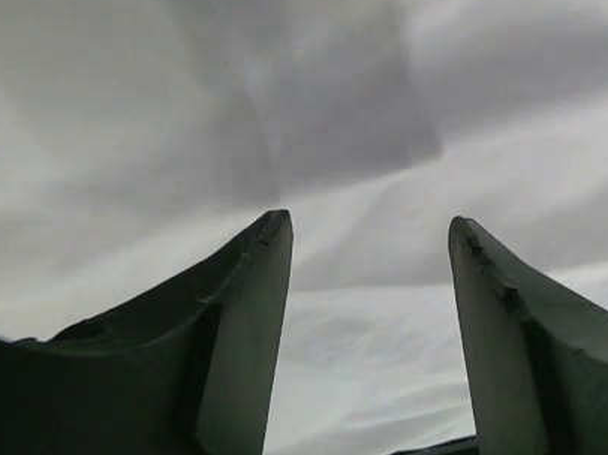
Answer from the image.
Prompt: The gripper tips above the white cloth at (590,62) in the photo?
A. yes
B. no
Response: B

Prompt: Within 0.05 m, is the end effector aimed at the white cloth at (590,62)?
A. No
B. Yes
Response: A

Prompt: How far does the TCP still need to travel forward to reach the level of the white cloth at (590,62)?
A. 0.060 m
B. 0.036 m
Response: B

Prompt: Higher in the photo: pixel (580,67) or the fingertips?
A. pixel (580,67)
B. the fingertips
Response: A

